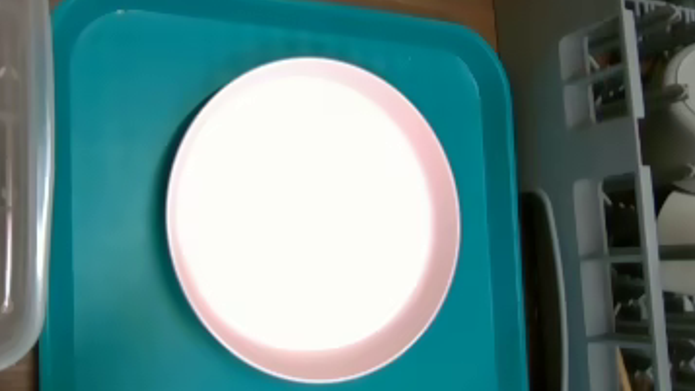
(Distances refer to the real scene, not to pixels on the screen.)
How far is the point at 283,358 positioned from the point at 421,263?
11.0 cm

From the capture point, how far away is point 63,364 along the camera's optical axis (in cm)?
30.3

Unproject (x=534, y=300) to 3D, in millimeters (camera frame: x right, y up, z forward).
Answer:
(131, -75, 449)

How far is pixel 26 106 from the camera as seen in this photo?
0.223 m

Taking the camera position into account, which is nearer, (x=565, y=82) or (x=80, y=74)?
(x=80, y=74)

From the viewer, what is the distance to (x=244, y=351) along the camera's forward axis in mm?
339

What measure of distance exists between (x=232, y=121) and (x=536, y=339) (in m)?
0.261

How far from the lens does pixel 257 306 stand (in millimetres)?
356

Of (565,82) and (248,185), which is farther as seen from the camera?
(565,82)

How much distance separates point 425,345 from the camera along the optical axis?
1.345 ft

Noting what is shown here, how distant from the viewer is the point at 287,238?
1.212ft

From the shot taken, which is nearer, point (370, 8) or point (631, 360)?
point (631, 360)

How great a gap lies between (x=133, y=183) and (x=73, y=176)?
3.0cm

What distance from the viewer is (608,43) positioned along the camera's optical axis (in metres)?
0.404

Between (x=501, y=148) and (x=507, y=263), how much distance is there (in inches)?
3.15

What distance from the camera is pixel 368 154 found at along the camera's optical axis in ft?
1.315

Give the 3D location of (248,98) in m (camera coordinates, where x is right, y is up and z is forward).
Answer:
(-0.056, 0.055, 0.358)

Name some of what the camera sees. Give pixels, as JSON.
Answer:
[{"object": "clear tub", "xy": [22, 121]}]
